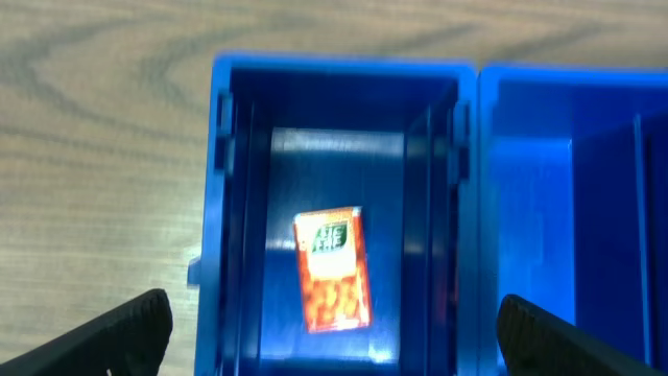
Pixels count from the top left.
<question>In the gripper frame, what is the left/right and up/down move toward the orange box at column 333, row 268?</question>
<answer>left: 1 millimeter / down: 38 millimeters</answer>
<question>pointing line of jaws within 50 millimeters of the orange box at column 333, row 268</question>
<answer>yes</answer>
